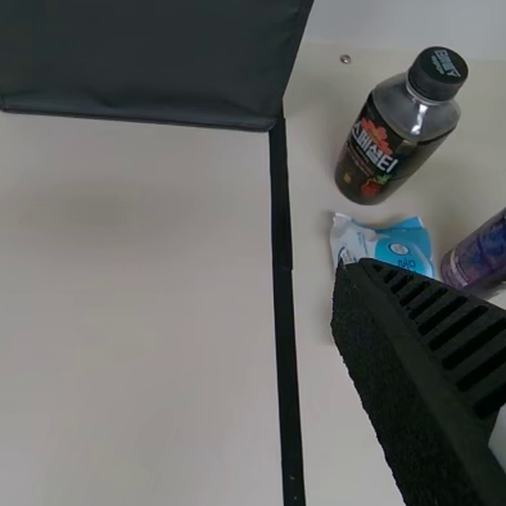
### What's the actual width across the bottle at (397, 129)? Give it in millimetres. Return JSON.
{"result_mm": 72}

### Q: distance between the blue-white packet at (383, 243) and the bottle at (397, 129)? Give it in millimetres. Return JSON.
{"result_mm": 96}

### In this picture, how far from the camera is the blue-white packet at (383, 243)? Give it in millimetres. Return JSON.
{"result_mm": 432}

